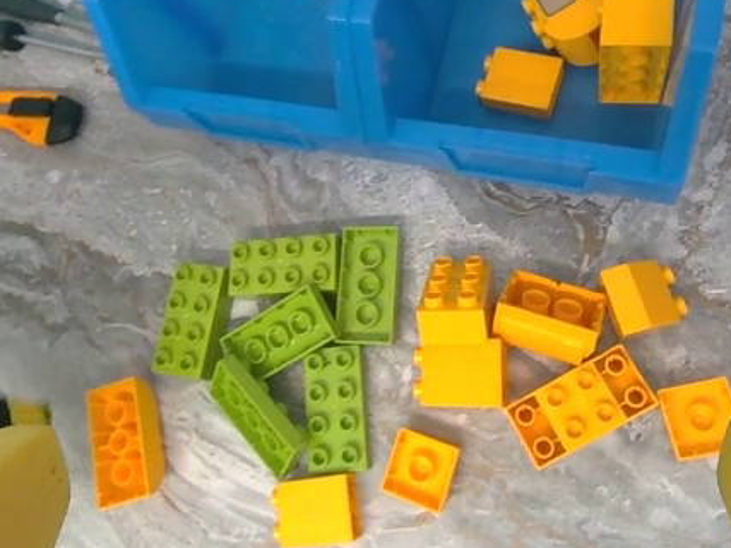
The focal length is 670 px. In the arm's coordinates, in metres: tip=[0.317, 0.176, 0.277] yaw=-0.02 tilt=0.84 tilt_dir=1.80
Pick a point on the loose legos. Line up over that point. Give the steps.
Loose legos: at (336, 406)
Where the gripper would land: (533, 449)
Error right in the image ≈ -0.099 m
Error up in the image ≈ 0.023 m
Image right, in the arm's axes = (cos(yaw), sin(yaw)) = (cos(-0.02), sin(-0.02)) = (1.000, -0.020)
Image up, in the arm's axes = (-sin(yaw), cos(yaw)) = (0.020, 1.000)
Move = error right · image right + error up · image up = -0.099 · (1.000, -0.020) + 0.023 · (0.020, 1.000) = (-0.099, 0.025) m
Goal = tip + move = (0.317, 0.176) + (-0.099, 0.025) = (0.218, 0.201) m
Distance to move = √((-0.099)² + 0.025²) = 0.102 m
Already lined up (within 0.02 m)? 0.102 ≥ 0.02, so no
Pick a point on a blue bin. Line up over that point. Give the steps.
Blue bin: at (247, 112)
Where the gripper would land: (533, 449)
Error right in the image ≈ -0.133 m
Error up in the image ≈ 0.174 m
Image right, in the arm's axes = (cos(yaw), sin(yaw)) = (cos(-0.02), sin(-0.02)) = (1.000, -0.020)
Image up, in the arm's axes = (-sin(yaw), cos(yaw)) = (0.020, 1.000)
Move = error right · image right + error up · image up = -0.133 · (1.000, -0.020) + 0.174 · (0.020, 1.000) = (-0.130, 0.177) m
Goal = tip + move = (0.317, 0.176) + (-0.130, 0.177) = (0.187, 0.353) m
Distance to move = √((-0.130)² + 0.177²) = 0.220 m
Already lined up (within 0.02 m)? 0.220 ≥ 0.02, so no
